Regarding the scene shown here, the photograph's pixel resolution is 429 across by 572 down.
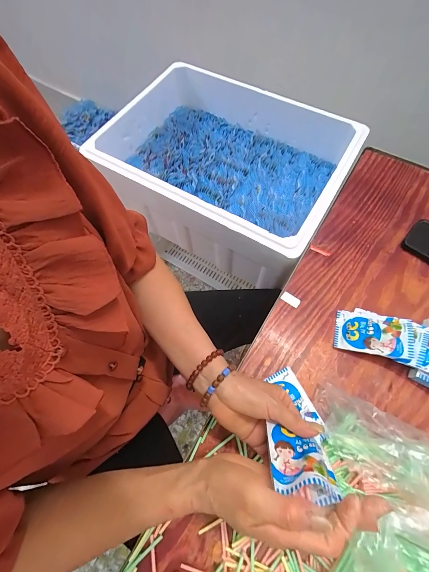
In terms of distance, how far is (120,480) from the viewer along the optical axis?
0.276m

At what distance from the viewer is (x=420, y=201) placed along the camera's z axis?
0.539 meters

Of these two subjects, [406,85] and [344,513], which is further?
[406,85]

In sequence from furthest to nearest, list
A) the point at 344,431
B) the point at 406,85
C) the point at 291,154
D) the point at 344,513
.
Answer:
the point at 291,154 > the point at 406,85 > the point at 344,431 > the point at 344,513

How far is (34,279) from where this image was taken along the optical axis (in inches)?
7.72

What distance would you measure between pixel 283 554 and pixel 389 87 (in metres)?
0.792

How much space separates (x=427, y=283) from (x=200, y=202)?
45.0 cm

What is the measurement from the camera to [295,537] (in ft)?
0.672

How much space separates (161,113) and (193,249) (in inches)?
17.56

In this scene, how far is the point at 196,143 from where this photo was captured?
75.8 cm

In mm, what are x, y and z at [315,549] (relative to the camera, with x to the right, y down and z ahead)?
(79, 205, 201)

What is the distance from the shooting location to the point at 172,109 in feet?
2.616

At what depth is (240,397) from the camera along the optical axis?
299mm

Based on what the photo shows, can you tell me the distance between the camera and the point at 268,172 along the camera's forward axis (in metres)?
0.722

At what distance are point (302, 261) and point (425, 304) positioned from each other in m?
0.216

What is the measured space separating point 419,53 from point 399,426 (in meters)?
0.556

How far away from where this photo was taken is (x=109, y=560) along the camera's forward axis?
30.73 inches

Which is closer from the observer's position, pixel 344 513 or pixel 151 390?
pixel 344 513

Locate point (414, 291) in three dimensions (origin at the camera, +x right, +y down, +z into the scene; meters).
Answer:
(0.351, 0.010, 0.456)

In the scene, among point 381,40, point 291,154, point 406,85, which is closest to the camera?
point 381,40

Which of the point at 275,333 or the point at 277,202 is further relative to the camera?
the point at 277,202

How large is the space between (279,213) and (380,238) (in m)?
0.242

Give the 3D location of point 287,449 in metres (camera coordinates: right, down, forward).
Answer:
(0.078, 0.174, 0.277)
